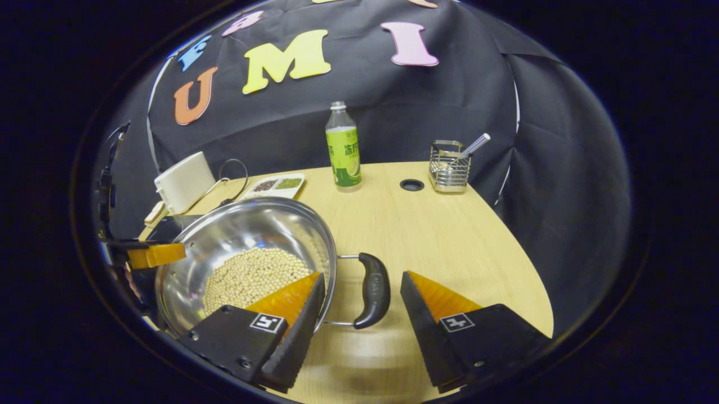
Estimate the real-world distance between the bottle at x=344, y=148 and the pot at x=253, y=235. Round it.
roughly 24 cm

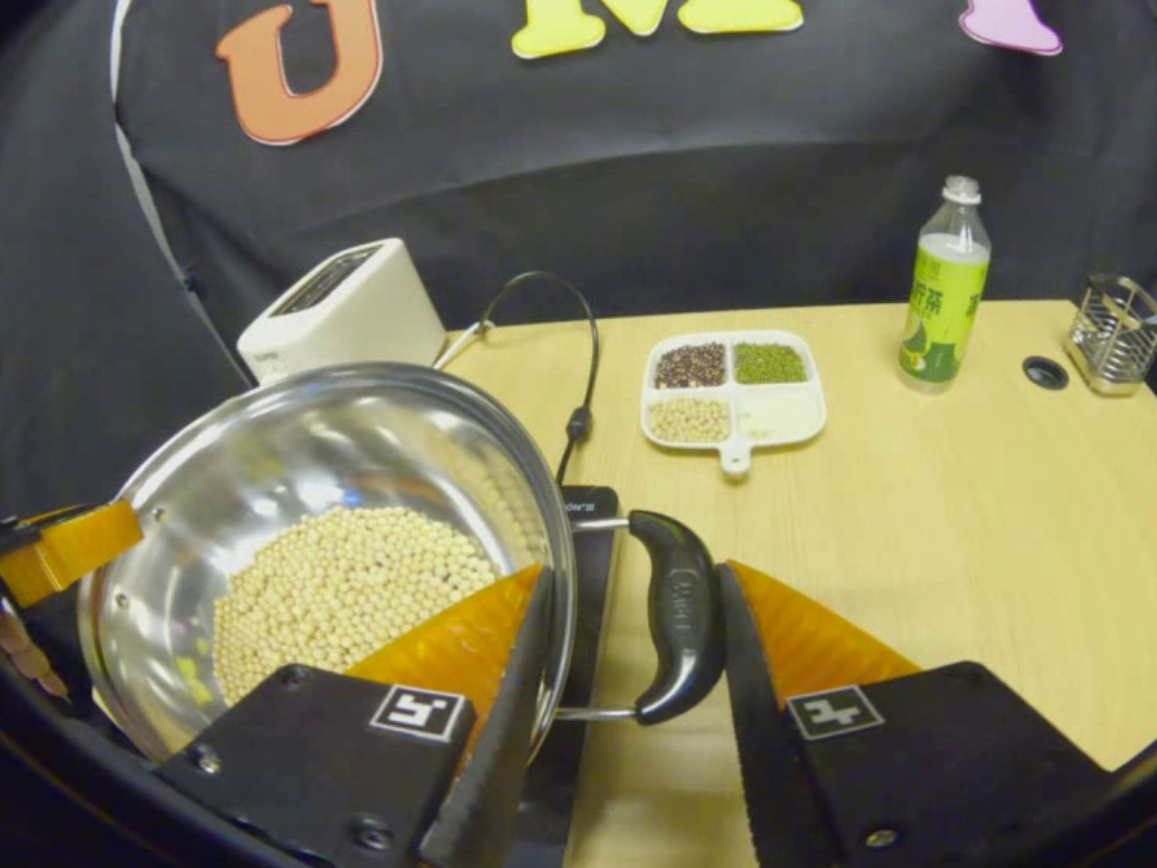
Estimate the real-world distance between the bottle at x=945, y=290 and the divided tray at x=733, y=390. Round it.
roughly 21 cm

